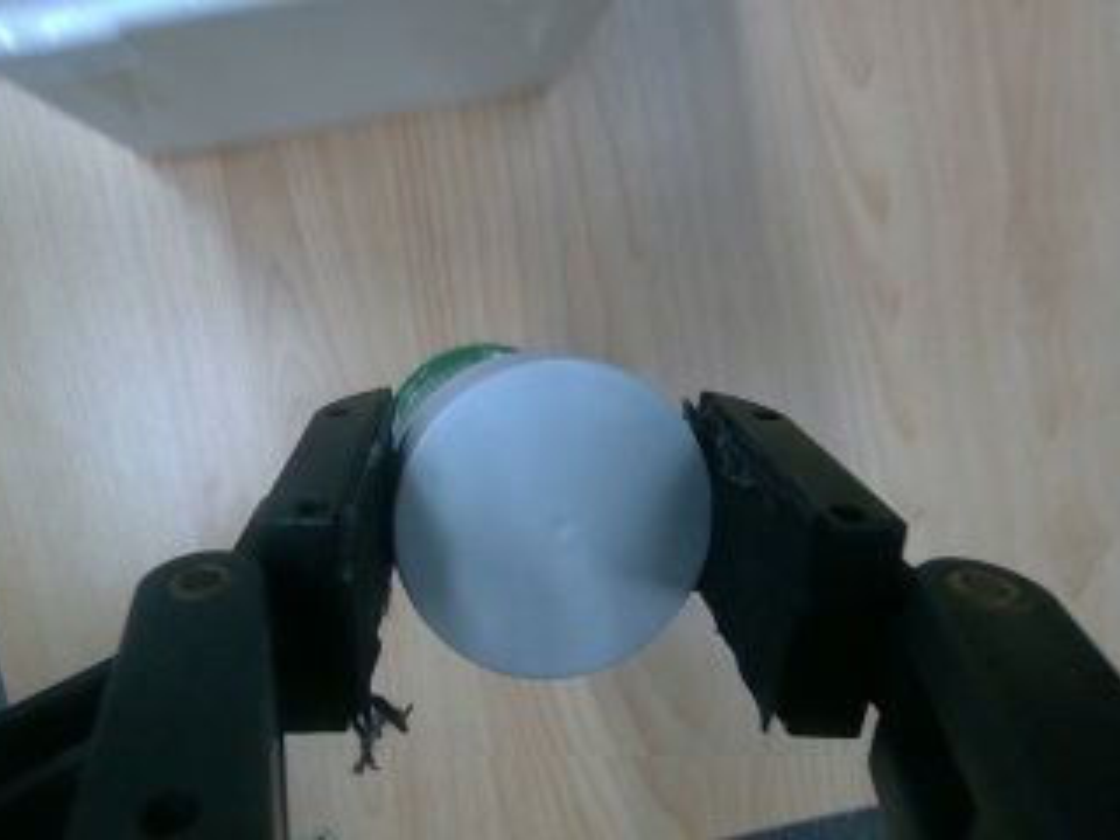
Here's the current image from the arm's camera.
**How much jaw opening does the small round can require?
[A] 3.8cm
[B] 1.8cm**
A

